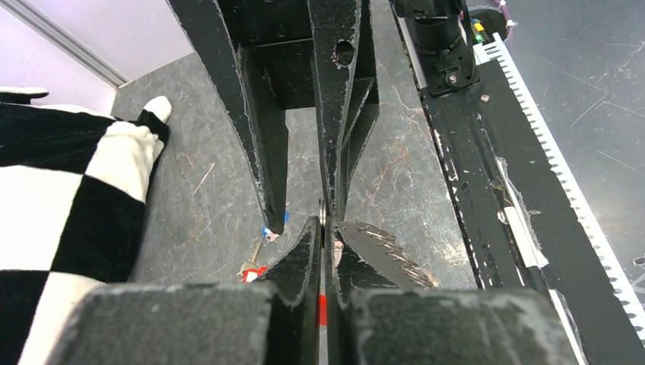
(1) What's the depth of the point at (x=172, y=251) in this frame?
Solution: 54.0 cm
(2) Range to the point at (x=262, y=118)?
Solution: 15.0 cm
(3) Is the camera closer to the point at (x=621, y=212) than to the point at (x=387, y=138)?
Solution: yes
